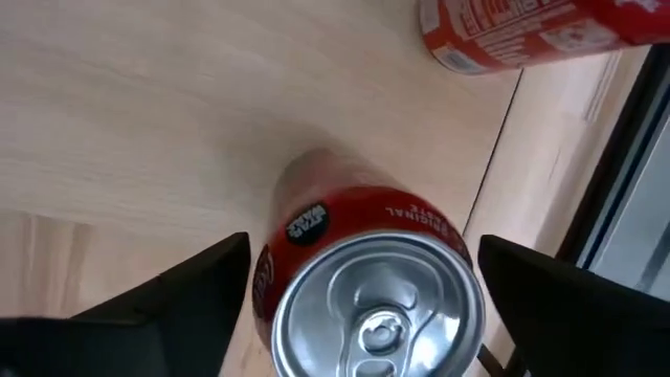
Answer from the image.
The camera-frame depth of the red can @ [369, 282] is 8.2 cm.
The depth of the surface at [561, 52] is 11.5 cm.
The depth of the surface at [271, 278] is 8.3 cm.
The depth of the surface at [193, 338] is 7.1 cm.
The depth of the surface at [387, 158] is 20.0 cm.
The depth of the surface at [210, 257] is 8.5 cm.
